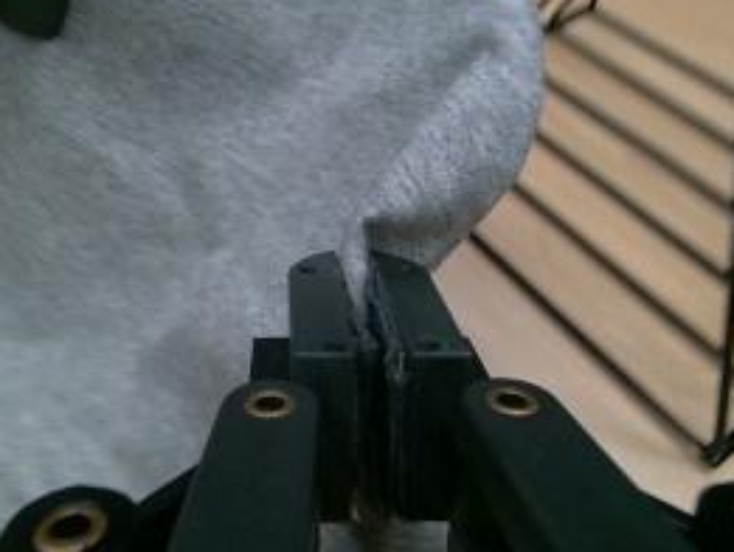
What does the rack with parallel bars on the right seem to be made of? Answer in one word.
Metal
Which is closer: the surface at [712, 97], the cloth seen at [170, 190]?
the cloth seen at [170, 190]
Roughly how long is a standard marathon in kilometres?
About 42 kilometres
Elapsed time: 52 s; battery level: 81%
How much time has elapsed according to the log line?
The elapsed time is 52 seconds.
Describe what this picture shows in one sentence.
A black two-jawed gripper pinches the edge of a piece of grey fabric, with a black wire rack on a light wooden surface to the right.
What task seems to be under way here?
The gripper seems to be picking up or moving a piece of fabric.
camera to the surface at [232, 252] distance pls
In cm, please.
17.0 centimetres
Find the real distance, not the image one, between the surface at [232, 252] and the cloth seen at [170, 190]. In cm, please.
2.9 centimetres
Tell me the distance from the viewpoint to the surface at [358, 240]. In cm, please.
10.4 centimetres
